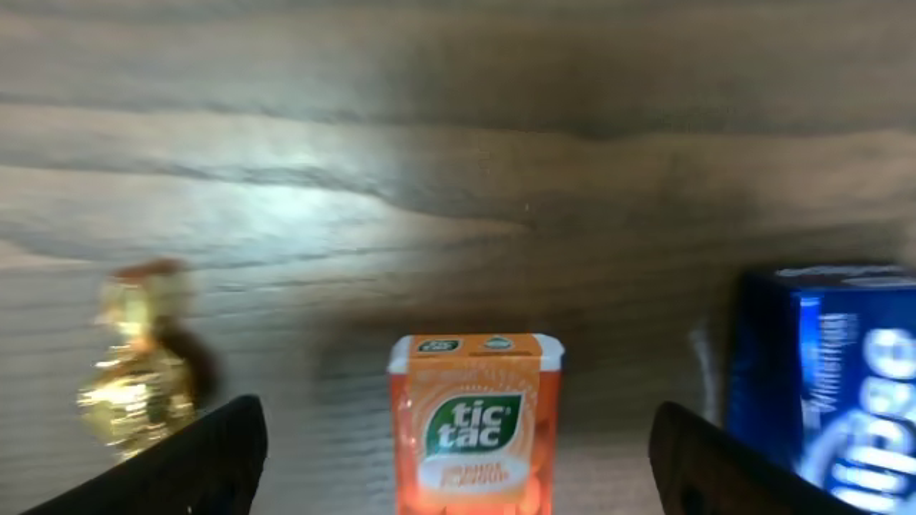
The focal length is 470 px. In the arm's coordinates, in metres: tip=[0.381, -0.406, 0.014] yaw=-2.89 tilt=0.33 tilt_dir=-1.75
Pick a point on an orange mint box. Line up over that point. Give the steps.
Orange mint box: pixel (477, 422)
Spot straight below the gripper: (449, 430)
Gap right in the image ~ 0.006 m
Gap up in the image ~ 0.003 m
Image right, in the arm's axes = (cos(yaw), sin(yaw)) = (cos(-2.89), sin(-2.89)) = (-0.969, -0.249)
Image up, in the arm's axes = (-sin(yaw), cos(yaw)) = (0.249, -0.969)
Move = gap right * image right + gap up * image up = 0.006 * (-0.969, -0.249) + 0.003 * (0.249, -0.969) = (-0.005, -0.004) m
Goal = tip + move = (0.381, -0.406) + (-0.005, -0.004) = (0.376, -0.410) m
Distance to move = sqrt((-0.005)**2 + (-0.004)**2) = 0.006 m
Lined up before moving (within 0.02 m)? 0.006 < 0.02, so yes
